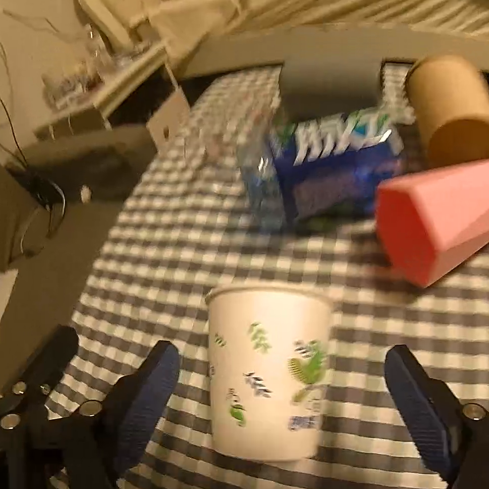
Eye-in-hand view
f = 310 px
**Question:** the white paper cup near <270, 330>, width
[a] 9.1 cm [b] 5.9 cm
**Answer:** b

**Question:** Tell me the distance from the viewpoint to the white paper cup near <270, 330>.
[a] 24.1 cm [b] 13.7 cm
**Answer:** b

